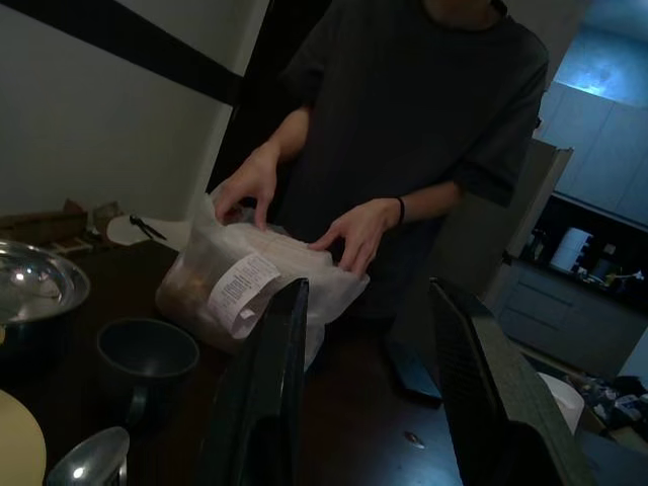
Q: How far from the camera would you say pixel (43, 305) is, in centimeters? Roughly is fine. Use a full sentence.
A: Seen from the camera, pixel (43, 305) lies at a depth of 41 cm.
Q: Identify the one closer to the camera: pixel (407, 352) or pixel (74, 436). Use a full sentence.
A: Of pixel (407, 352) and pixel (74, 436), the one in front from the camera's view is pixel (74, 436).
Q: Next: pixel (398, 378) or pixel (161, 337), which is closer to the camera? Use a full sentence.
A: Measured from the camera, the closer of pixel (398, 378) and pixel (161, 337) is pixel (161, 337).
